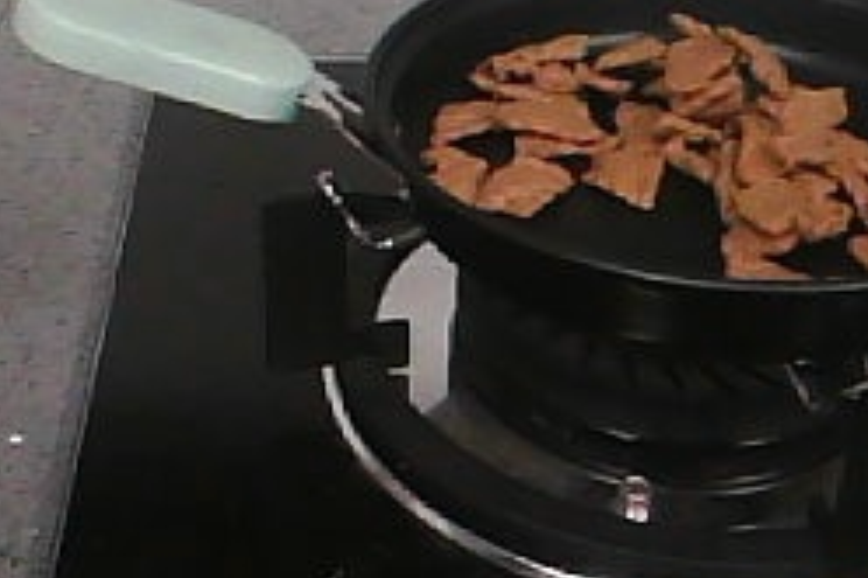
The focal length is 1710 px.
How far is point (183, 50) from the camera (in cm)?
36.7
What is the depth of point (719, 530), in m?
0.39
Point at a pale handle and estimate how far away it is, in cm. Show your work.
Pixel: (113, 29)
Edges: (19, 3), (314, 90)
Apparent size = sqrt((314 - 19)^2 + (90 - 3)^2) = 308 px
True size ≈ 6.6 cm
Distance = focal length * true size / apparent size = 1710 * 6.6 / 308 = 36.6 cm
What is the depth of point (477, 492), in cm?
39.2
